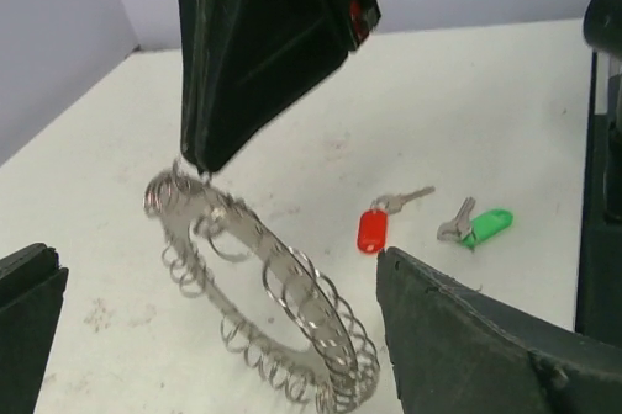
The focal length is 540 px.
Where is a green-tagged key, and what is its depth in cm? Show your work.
Position in the image: (493, 219)
Edge pixels: (462, 239), (510, 212)
Apparent span = √((510 − 462)² + (239 − 212)²) = 55 px
Physical span ≈ 4.3 cm
Depth = focal length × physical span ÷ apparent span = 540 × 4.3 ÷ 55 = 42.2 cm
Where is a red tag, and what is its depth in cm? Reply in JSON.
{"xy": [373, 219], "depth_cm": 44.6}
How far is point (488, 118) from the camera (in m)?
0.514
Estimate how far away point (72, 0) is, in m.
0.877
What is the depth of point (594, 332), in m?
0.323
